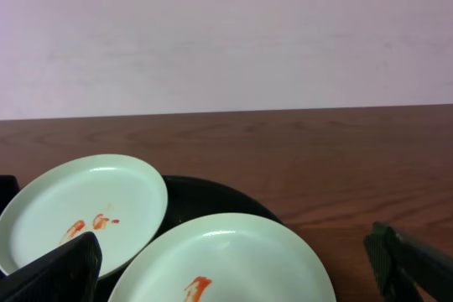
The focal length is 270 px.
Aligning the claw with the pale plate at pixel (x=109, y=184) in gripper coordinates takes 155 millimeters to the left and 119 millimeters down.
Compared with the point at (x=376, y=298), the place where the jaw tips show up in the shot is higher.
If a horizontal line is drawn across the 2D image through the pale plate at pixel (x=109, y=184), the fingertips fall below it.
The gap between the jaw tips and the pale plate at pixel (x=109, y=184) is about 304 millimeters.
